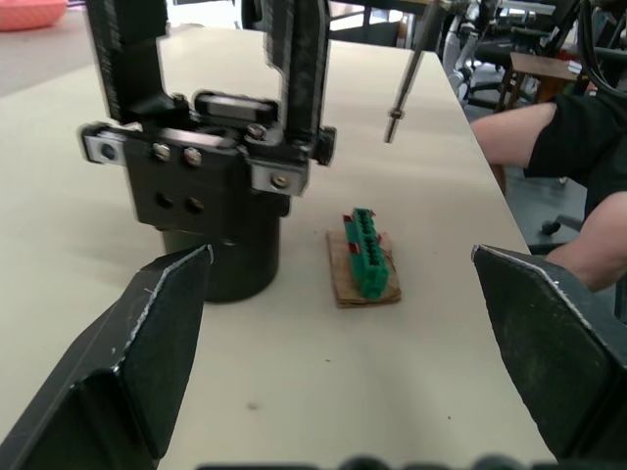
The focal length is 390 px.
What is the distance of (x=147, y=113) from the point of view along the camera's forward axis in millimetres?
139

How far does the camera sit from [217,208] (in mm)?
126

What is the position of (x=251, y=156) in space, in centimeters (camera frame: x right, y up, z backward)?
(-2.1, 2.6, -12.6)

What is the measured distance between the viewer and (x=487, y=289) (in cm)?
9.5

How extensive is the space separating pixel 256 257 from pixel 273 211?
20 millimetres

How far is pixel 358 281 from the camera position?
0.169m

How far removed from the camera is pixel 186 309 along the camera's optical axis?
0.270 ft

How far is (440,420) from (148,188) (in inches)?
4.82

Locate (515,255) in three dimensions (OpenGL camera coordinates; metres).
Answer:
(0.046, -0.005, -0.088)

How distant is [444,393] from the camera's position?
133 mm

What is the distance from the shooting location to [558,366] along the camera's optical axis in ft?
0.221

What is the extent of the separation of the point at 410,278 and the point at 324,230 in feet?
0.170

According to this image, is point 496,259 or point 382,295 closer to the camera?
point 496,259

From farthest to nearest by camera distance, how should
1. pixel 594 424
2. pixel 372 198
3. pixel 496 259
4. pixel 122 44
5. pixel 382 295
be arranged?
pixel 372 198, pixel 382 295, pixel 122 44, pixel 496 259, pixel 594 424

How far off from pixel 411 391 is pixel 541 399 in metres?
0.065

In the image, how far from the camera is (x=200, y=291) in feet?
0.307

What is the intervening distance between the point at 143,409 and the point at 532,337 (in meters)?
0.072

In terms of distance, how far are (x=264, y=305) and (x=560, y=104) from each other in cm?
82.7

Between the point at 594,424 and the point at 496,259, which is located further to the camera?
the point at 496,259

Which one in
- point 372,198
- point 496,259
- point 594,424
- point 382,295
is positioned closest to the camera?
point 594,424

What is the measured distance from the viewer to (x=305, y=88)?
122mm

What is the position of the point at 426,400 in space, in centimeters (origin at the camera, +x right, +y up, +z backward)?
(3.8, -5.6, -13.0)

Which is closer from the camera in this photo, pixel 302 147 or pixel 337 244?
pixel 302 147
